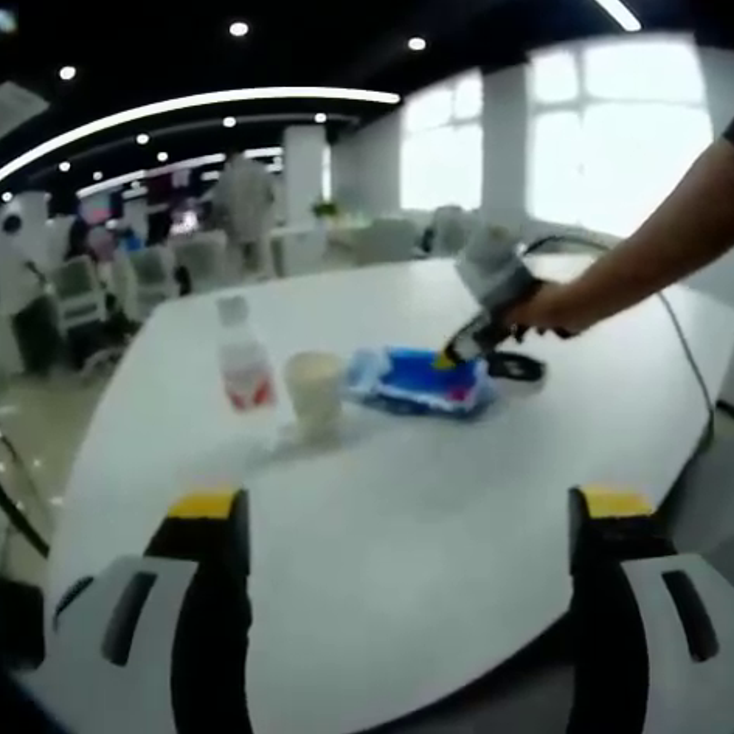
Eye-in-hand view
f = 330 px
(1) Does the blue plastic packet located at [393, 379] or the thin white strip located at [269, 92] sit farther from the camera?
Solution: thin white strip
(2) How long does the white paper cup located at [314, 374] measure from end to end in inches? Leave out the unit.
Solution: 3.9
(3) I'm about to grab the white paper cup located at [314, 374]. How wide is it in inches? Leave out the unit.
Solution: 2.1
